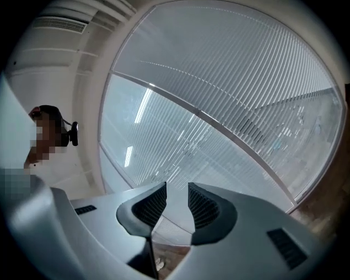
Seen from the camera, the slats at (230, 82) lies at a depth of 31.1 cm.
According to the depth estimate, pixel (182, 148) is 49.7 cm from the camera.
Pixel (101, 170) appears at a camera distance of 145.5 cm.
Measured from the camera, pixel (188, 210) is 58.0 cm away.
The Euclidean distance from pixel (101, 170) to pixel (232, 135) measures 234.5 cm.
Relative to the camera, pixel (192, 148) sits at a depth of 46.9 cm.
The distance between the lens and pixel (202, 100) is 38.7 cm.
